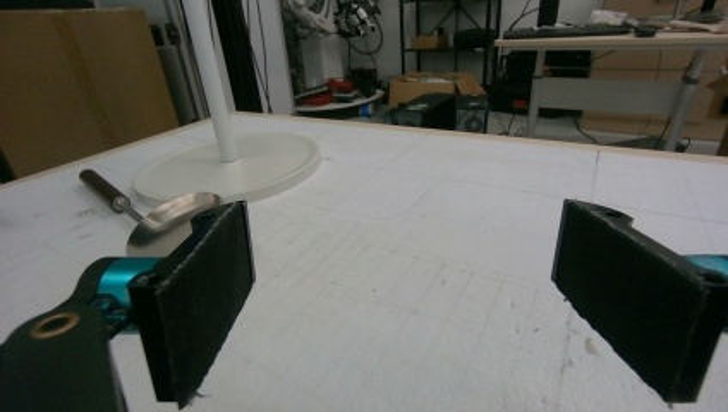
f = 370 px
Query: Let me know whether the point at x=462, y=256 is farther from the camera than 37 cm.
Result: No
Query: Does the point at x=112, y=31 appear deeper in the image than the point at x=481, y=23?
Result: No
Query: Measured from the camera, is the point at x=656, y=309 farther than the point at x=385, y=60?
Result: No
Query: Need the farther of the point at x=210, y=139 and the point at x=50, y=84 from the camera. Use a full sentence.
Result: Between the point at x=50, y=84 and the point at x=210, y=139, the one that lies farther from the camera is the point at x=50, y=84.
Query: For the log: distance between the point at x=210, y=139 and the point at x=656, y=309? Reply in plain English.
Result: Straight-line distance, the point at x=210, y=139 to the point at x=656, y=309: 58 cm.
Query: For the log: distance between the point at x=50, y=84 and the point at x=462, y=256? Use a full sentence.
Result: The direct distance between the point at x=50, y=84 and the point at x=462, y=256 works out to 200 cm.
